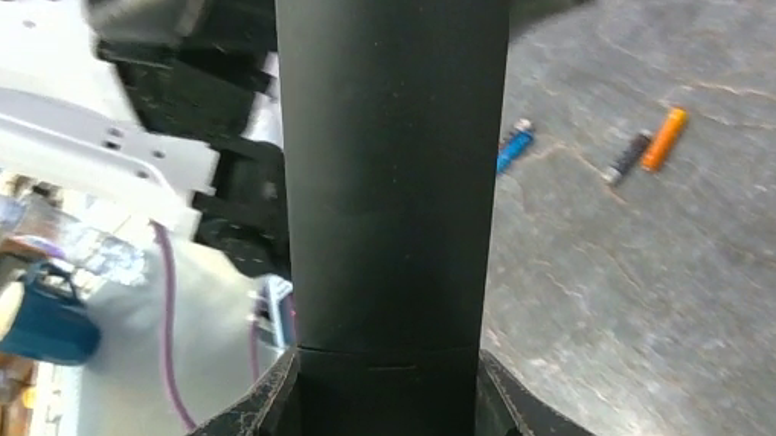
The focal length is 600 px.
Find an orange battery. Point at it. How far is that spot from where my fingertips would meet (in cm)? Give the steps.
Where the fingertips would meet: pixel (387, 360), depth ≈ 14.9 cm
Orange battery: pixel (651, 160), depth ≈ 38.1 cm
Forward = object depth - fingertip depth = 38.1 - 14.9 = 23.2 cm
Right of the fingertips ≈ 16.6 cm
Down from the fingertips ≈ -9.9 cm
Straight-line distance = √(forward² + right² + down²) = √(23.2² + 16.6² + (-9.9)²) = 30.2 cm
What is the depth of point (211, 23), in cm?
16.4
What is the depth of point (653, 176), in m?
0.39
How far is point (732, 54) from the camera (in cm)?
38.3
